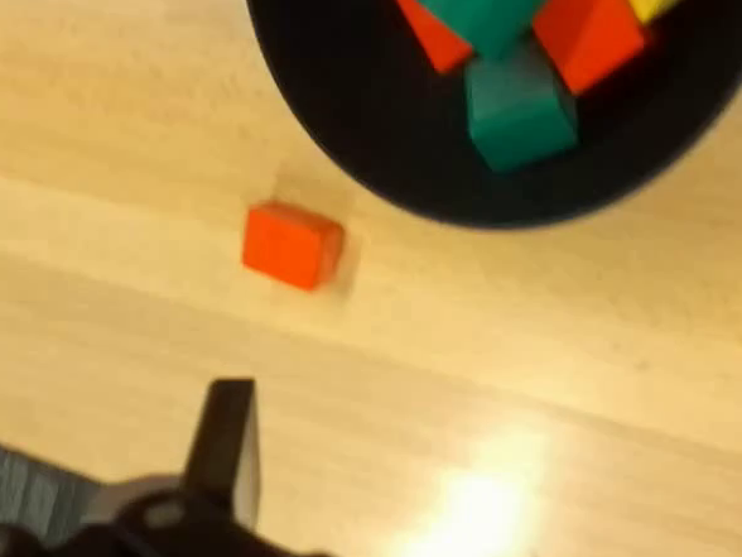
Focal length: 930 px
In the photo, the black bowl at column 379, row 110 appears, relative to the green block at column 519, row 101, more to the left.
Moving the orange-red block at column 295, row 240 over to the green block at column 519, row 101 requires a horizontal shift in the frame to the right.
The green block at column 519, row 101 is the target; the vertical direction the orange-red block at column 295, row 240 needs to travel in the image is up.
The vertical direction in the picture that takes the black bowl at column 379, row 110 to the orange-red block at column 295, row 240 is down.
